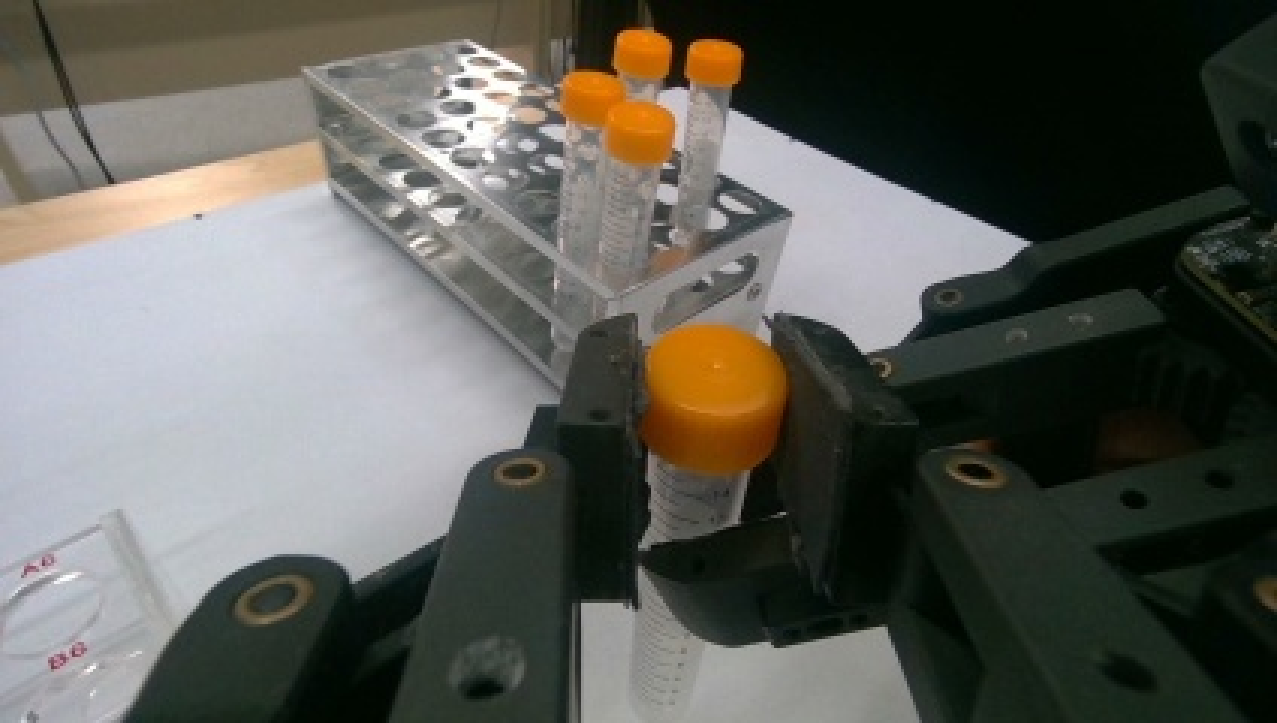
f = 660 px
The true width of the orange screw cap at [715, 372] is 0.018 metres.
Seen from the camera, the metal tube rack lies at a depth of 0.305 metres.
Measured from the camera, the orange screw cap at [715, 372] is 0.088 metres away.
